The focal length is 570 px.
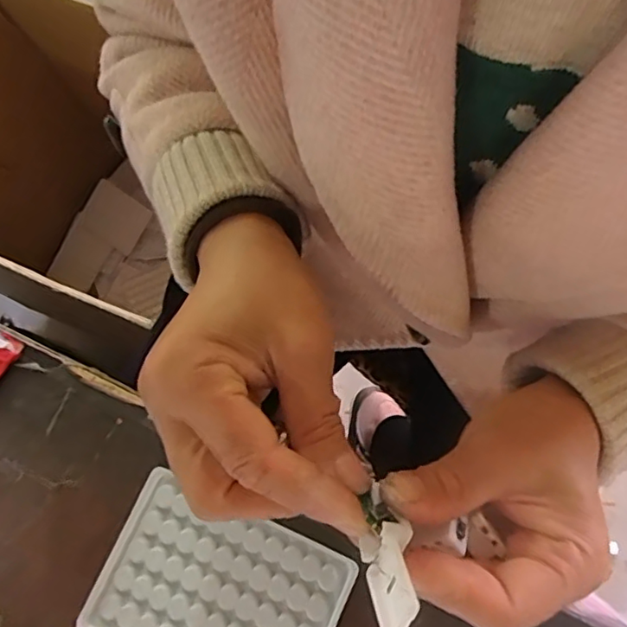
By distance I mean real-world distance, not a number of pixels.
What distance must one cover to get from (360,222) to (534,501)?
0.425 feet

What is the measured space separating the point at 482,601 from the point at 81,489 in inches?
9.84

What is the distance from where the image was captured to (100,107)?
1.02 metres

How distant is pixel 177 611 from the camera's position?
326mm

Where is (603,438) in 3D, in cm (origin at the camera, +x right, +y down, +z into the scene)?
(12.8, 5.5, 24.8)

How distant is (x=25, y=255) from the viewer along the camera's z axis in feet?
3.33

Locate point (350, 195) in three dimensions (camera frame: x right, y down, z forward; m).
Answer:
(0.016, -0.048, 0.231)

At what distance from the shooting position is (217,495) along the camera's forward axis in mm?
206

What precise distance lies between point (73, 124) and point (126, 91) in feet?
2.48

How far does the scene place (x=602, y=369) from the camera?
0.26m

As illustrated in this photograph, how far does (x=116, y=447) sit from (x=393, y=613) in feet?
0.75

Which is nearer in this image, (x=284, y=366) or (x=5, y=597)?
(x=284, y=366)

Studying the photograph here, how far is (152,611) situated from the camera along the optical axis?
0.33 meters

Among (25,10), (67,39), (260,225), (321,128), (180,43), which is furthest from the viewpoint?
(67,39)

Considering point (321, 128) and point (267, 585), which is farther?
point (267, 585)

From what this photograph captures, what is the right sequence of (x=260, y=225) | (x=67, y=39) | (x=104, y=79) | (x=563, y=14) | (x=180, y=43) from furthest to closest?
(x=67, y=39), (x=104, y=79), (x=180, y=43), (x=260, y=225), (x=563, y=14)

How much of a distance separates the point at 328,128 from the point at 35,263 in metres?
0.97

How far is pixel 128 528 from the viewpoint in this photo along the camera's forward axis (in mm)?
336

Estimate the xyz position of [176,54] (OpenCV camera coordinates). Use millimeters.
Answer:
(-73, -139, 307)

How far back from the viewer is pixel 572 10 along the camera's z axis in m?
0.18

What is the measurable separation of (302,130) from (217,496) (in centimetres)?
14.3

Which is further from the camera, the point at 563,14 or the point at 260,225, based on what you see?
the point at 260,225

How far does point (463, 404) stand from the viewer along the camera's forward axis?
1.467 ft
